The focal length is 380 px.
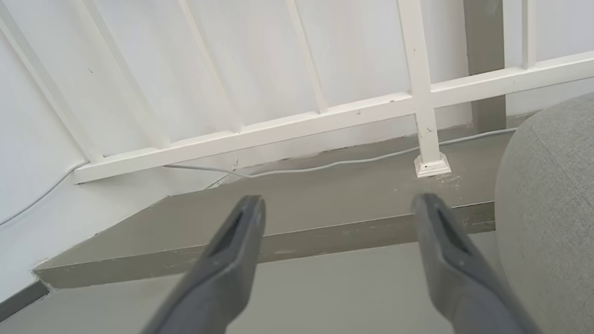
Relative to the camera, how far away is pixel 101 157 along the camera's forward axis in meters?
0.936

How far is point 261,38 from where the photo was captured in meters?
0.946

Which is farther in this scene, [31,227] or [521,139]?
[31,227]

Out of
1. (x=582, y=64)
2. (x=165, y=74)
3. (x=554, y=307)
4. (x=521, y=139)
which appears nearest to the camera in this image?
(x=554, y=307)

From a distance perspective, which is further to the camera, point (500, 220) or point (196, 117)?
point (196, 117)

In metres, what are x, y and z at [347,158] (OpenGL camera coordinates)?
(0.131, 0.021, -0.955)

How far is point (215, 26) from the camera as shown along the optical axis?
0.950 meters

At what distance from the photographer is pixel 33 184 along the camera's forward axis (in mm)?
912

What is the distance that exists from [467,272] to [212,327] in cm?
5.4

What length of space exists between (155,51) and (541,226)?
0.931 metres

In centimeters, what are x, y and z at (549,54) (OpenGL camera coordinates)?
(55.6, 24.8, -79.2)

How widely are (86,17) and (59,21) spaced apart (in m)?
0.164

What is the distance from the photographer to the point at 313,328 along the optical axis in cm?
63.4

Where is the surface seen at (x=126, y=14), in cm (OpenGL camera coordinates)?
(-39.8, 35.8, -91.7)

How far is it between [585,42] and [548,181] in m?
0.644

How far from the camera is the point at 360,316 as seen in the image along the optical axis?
2.044ft

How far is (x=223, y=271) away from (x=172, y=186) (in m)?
1.059

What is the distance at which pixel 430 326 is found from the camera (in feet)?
1.843

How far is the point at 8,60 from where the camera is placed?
32.42 inches

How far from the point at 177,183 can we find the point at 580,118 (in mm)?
961

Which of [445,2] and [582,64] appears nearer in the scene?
[582,64]

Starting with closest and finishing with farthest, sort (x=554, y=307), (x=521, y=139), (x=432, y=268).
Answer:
1. (x=432, y=268)
2. (x=554, y=307)
3. (x=521, y=139)

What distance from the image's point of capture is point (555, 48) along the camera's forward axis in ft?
2.579
